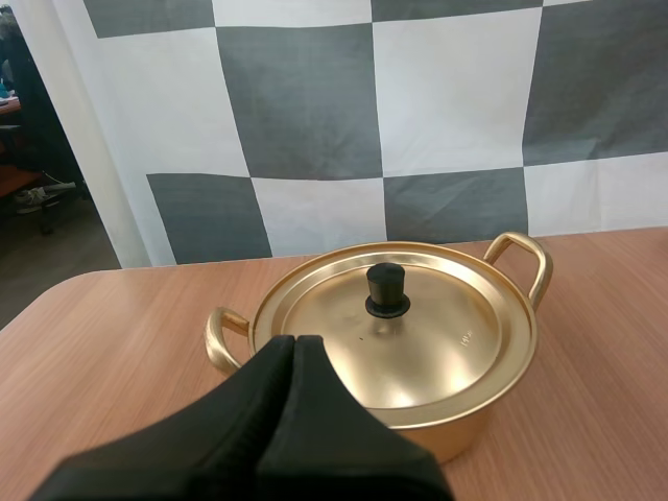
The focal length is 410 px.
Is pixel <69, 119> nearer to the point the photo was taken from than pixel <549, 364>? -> no
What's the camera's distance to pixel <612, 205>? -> 443 millimeters
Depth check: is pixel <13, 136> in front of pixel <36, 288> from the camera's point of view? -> no
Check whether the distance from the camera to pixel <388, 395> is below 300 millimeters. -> yes
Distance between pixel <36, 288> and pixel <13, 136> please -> 1077 millimeters
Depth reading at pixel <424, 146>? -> 437 millimeters
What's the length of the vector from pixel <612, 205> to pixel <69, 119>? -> 621 millimeters
